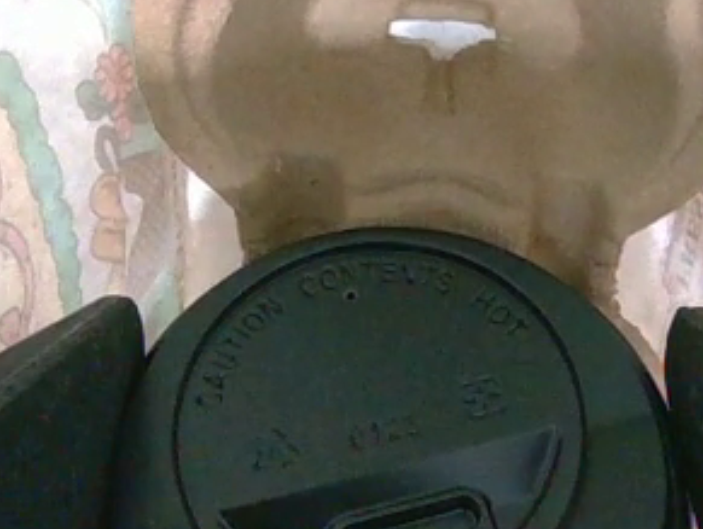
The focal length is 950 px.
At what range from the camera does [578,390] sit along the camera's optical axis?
0.446ft

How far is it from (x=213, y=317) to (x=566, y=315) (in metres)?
0.053

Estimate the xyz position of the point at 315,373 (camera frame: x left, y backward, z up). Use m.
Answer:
(0.005, -0.141, -0.016)

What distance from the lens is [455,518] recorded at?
5.10 inches

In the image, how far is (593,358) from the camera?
13.9 centimetres

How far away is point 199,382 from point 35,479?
3.3cm

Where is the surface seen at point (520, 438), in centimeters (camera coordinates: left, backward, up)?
(-2.4, -13.3, -2.4)

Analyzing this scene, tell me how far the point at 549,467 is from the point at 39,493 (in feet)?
0.213

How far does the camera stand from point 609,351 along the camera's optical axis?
13.9 centimetres

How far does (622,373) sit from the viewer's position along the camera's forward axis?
0.137 meters

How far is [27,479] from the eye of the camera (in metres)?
0.111

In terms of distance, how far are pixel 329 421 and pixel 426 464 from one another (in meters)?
0.015

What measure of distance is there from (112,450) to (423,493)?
0.046 m

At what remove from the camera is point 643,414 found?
134mm

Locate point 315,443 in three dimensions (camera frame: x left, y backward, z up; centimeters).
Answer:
(0.5, -13.5, -2.5)

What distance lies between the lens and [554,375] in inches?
5.44

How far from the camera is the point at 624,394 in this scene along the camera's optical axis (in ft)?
0.446
